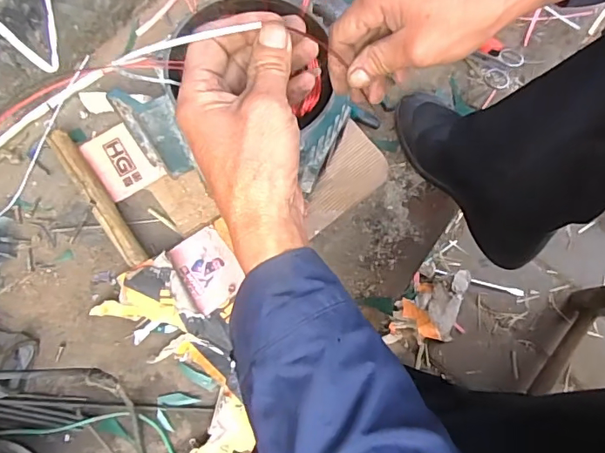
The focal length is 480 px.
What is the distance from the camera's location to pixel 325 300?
0.868 feet

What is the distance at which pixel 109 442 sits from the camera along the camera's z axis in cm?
54.9

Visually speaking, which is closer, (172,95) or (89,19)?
(172,95)

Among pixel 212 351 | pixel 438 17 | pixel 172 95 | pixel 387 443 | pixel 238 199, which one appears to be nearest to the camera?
pixel 387 443

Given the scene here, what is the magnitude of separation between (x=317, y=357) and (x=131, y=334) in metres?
0.401

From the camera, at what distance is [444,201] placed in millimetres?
667

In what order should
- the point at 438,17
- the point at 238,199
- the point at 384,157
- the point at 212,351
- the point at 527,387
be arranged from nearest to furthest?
the point at 238,199 < the point at 438,17 < the point at 212,351 < the point at 384,157 < the point at 527,387

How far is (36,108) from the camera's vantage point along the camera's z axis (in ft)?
2.103

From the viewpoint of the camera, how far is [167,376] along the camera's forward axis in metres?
0.574

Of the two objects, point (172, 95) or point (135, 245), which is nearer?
point (172, 95)

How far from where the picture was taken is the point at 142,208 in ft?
2.042

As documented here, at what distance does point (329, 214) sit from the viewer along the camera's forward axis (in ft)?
2.047

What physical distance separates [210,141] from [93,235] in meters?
0.403

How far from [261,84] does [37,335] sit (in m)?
0.474

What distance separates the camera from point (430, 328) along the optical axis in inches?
30.00

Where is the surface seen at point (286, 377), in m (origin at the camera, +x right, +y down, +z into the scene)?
(-0.008, 0.078, 0.250)

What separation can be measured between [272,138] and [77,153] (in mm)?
450

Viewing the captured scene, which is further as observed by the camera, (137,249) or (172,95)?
(137,249)

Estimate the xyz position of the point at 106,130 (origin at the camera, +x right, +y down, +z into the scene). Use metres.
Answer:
(-0.261, -0.128, 0.646)

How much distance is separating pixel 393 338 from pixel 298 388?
1.781ft

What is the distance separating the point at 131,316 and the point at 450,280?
0.490 metres

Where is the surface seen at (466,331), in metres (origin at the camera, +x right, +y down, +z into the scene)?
(0.260, 0.166, 0.767)

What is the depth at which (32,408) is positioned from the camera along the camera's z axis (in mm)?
552
